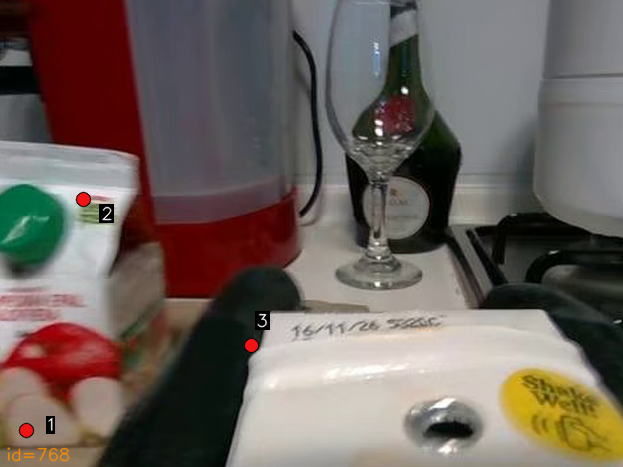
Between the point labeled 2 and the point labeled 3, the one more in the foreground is the point labeled 3.
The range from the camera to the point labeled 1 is 7.2 in.
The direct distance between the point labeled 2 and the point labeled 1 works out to 3.2 in.
